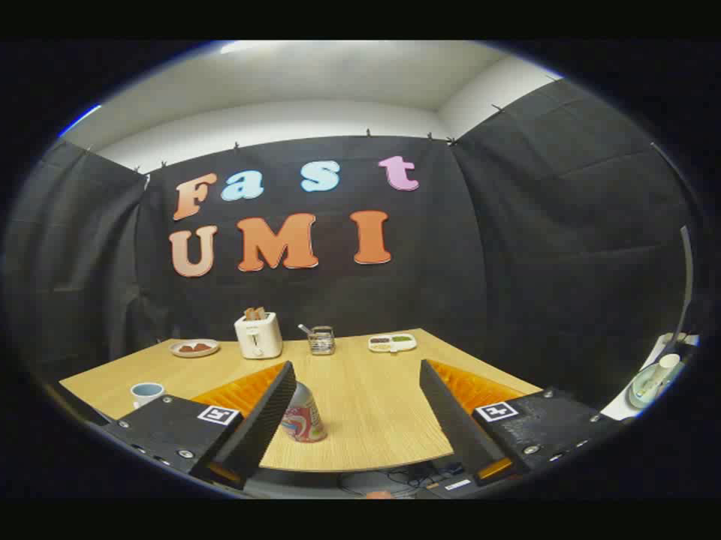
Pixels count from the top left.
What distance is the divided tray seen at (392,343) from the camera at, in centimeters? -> About 81.1 centimeters.
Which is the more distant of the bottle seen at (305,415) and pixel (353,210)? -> Pixel (353,210).
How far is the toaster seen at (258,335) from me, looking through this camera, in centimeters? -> About 70.3 centimeters.
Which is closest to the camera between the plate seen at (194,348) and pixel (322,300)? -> The plate seen at (194,348).
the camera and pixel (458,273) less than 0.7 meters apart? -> No.
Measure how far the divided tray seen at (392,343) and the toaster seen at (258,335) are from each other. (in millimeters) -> About 448 millimeters.
